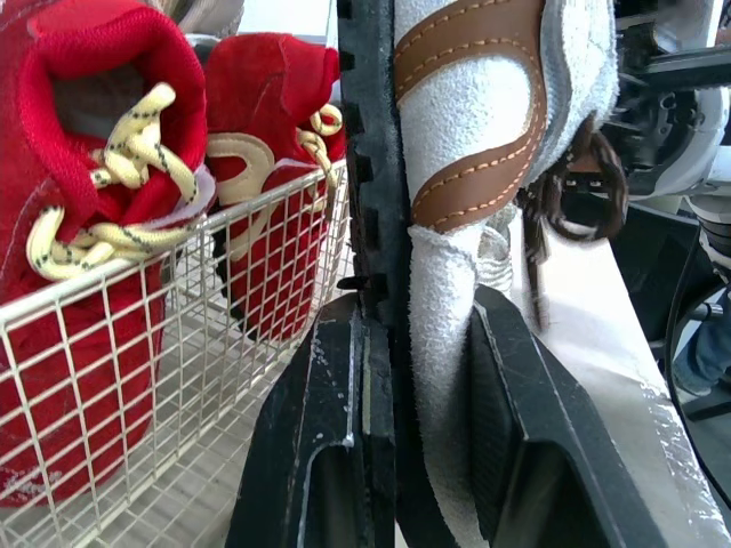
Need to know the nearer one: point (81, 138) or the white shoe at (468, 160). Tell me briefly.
The white shoe at (468, 160), by the look of it.
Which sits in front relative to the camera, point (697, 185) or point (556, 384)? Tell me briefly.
Looks like point (556, 384).
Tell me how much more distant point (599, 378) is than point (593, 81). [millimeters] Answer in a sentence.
It's 273 millimetres farther away.
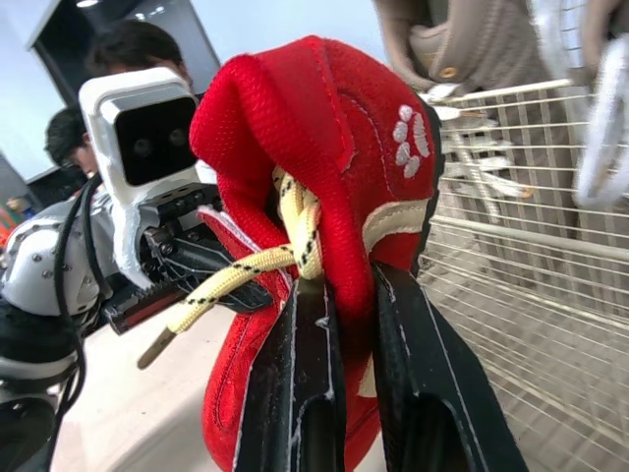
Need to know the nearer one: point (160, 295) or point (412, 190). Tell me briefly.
Point (412, 190), by the look of it.
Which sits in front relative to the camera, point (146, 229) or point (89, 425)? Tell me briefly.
Looks like point (146, 229).
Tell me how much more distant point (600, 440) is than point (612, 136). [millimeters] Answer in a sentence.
It's 68 millimetres farther away.
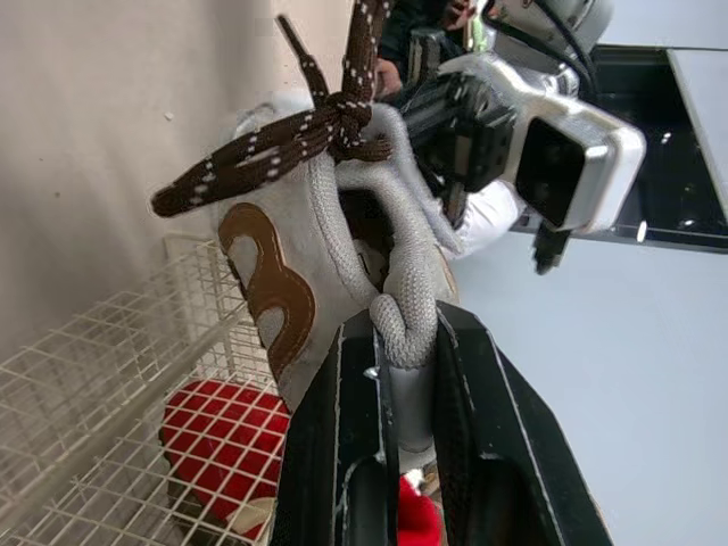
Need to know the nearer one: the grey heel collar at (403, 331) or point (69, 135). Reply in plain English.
The grey heel collar at (403, 331), by the look of it.
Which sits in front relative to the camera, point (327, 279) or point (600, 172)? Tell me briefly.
Looks like point (327, 279).
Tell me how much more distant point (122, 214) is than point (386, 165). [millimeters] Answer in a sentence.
It's 149 millimetres farther away.
